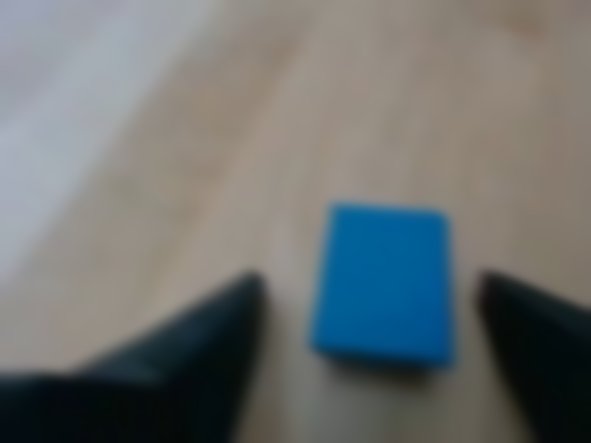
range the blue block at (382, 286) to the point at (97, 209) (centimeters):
9.4
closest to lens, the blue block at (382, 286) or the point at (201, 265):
blue block at (382, 286)
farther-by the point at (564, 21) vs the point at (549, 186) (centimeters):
3.2
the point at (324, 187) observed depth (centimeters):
12.2
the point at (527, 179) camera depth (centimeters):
11.4
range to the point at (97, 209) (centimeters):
12.9
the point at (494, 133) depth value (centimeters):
12.3
